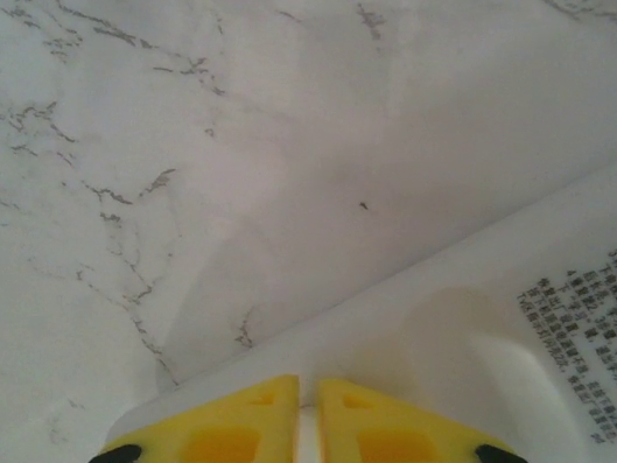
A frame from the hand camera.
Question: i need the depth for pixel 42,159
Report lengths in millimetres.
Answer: 130

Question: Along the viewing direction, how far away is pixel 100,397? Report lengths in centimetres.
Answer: 15.2

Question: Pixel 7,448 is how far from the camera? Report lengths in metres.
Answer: 0.181

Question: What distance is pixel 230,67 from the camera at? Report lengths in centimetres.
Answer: 10.2

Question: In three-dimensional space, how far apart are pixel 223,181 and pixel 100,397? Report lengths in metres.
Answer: 0.092

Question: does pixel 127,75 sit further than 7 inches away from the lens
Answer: no

